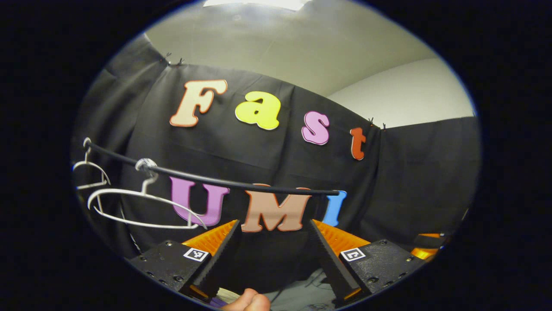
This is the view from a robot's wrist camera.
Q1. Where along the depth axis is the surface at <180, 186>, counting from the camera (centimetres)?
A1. The photo places the surface at <180, 186> at a depth of 50.2 cm.

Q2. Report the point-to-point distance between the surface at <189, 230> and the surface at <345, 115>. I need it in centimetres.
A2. Measured point to point, the surface at <189, 230> and the surface at <345, 115> are 120.1 cm apart.

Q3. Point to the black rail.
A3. <224, 182>

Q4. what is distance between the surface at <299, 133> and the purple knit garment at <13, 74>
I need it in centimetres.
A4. I can't spot any purple knit garment.

